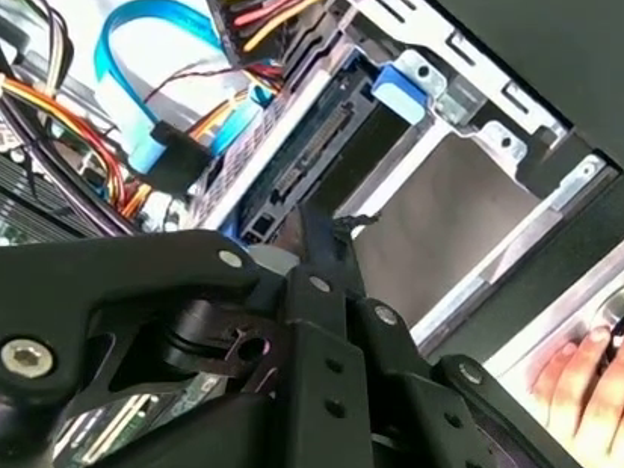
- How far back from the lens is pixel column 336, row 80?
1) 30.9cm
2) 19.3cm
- 2
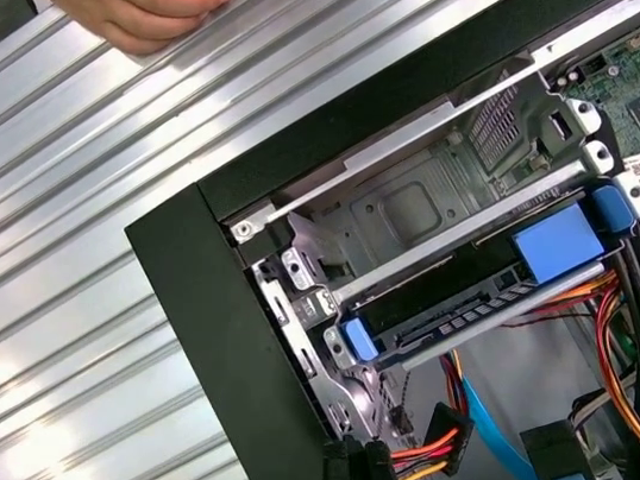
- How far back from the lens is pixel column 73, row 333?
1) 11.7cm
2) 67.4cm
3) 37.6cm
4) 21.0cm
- 3
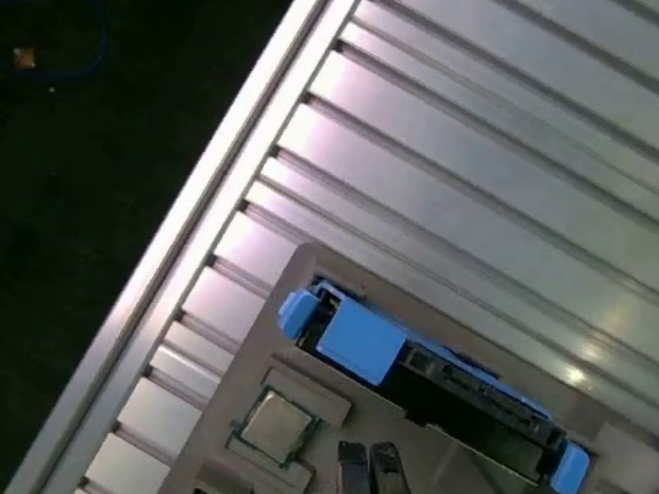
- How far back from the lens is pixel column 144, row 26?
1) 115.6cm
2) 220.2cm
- 1
